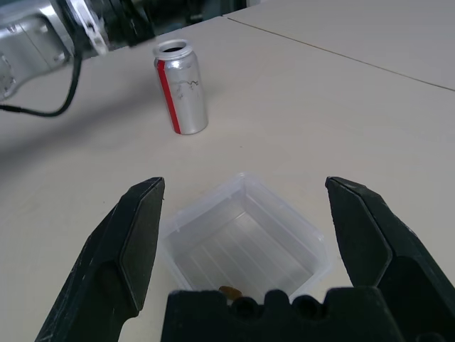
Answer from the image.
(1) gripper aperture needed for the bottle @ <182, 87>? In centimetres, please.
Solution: 5.2 cm.
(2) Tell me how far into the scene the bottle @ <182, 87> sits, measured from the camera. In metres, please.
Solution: 0.351 m.
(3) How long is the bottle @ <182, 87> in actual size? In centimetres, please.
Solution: 12.5 cm.
